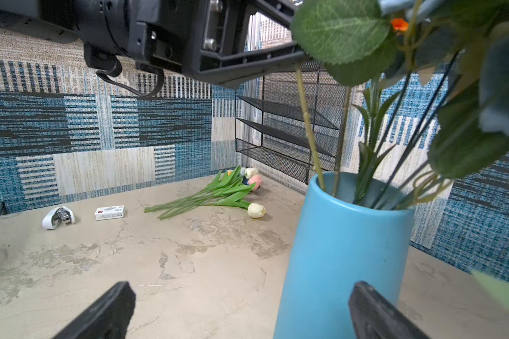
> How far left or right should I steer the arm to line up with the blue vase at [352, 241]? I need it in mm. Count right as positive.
+74
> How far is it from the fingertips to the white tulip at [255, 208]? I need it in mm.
447
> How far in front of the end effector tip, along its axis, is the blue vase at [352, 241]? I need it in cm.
5.1
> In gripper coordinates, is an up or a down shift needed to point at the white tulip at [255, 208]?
down
